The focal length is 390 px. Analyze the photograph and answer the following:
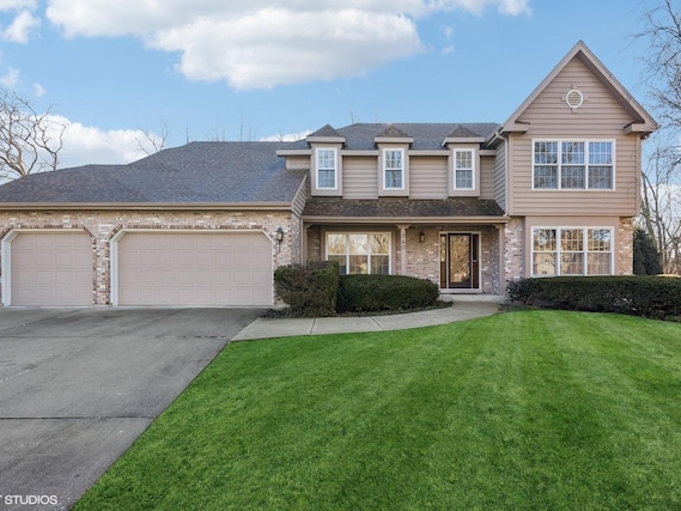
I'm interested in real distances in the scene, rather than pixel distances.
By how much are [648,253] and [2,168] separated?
32.4 m

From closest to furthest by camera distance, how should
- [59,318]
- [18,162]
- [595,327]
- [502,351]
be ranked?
[502,351], [595,327], [59,318], [18,162]

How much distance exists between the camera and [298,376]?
5.01 m

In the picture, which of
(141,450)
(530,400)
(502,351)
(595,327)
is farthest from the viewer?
(595,327)

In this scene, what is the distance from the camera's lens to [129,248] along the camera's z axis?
1154 cm

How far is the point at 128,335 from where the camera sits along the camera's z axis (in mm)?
7727

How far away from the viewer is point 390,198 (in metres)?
14.2

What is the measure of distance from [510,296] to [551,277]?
1.31 metres

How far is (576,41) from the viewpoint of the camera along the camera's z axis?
1201cm

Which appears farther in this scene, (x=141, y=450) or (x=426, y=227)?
(x=426, y=227)

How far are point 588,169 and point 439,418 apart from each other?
1185 centimetres

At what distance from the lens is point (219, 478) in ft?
9.30

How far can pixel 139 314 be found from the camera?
1023 cm

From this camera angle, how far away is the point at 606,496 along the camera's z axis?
2581mm

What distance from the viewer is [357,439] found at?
3334 mm

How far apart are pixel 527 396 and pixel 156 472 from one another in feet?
11.7

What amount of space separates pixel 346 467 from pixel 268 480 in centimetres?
57

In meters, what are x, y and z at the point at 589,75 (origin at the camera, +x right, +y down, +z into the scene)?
(7.78, -5.60, 12.24)

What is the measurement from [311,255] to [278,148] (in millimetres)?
4569

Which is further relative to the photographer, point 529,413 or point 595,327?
point 595,327

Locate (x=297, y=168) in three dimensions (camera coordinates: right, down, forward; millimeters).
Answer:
(-1569, -3193, 14355)

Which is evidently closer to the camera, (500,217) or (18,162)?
(500,217)

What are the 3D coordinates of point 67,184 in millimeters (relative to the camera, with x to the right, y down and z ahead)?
(-8632, -2235, 12446)
